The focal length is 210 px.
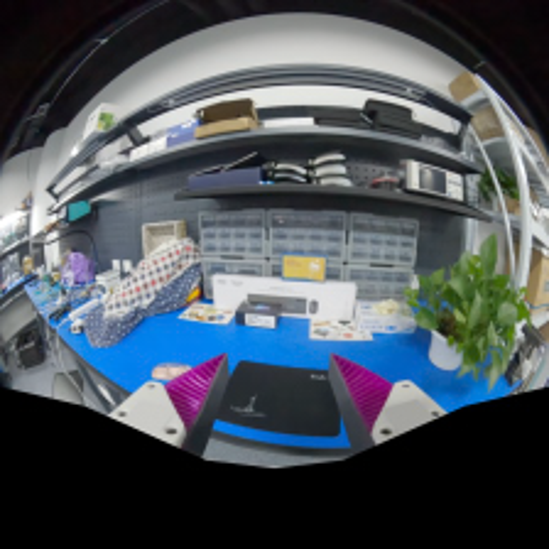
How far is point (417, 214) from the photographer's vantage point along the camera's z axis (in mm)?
794

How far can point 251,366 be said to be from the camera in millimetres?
522

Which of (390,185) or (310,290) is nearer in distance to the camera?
(390,185)

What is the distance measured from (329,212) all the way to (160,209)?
898 millimetres

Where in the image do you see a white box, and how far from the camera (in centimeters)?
[248,287], 79.3 centimeters

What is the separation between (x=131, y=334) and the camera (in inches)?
24.32

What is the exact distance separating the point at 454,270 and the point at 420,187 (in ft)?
0.869

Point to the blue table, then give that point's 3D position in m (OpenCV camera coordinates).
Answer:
(395, 359), at (0.350, 0.247, 0.513)

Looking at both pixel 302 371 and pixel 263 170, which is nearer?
pixel 302 371

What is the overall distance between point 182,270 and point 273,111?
832 millimetres

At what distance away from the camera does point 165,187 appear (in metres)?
0.992

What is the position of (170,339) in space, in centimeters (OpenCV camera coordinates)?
(-34.2, 21.4, 61.9)

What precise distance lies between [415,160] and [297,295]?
844mm

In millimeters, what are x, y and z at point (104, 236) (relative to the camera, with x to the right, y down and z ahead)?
(-1280, -279, 1198)

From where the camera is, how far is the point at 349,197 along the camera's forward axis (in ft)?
2.770

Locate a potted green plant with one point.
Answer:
[466, 307]

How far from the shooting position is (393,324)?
2.096 feet

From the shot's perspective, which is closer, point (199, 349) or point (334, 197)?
point (199, 349)

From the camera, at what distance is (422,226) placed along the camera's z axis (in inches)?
31.66

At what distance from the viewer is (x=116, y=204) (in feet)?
3.600
